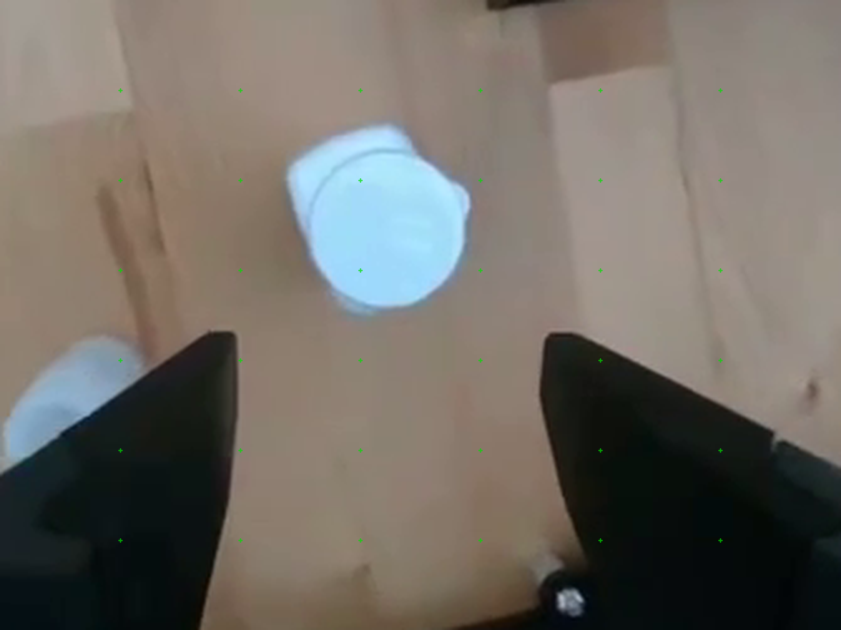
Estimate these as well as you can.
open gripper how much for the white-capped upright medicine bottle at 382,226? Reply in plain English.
About 41 millimeters across.
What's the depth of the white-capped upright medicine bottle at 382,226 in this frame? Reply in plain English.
The depth is 201 millimeters.
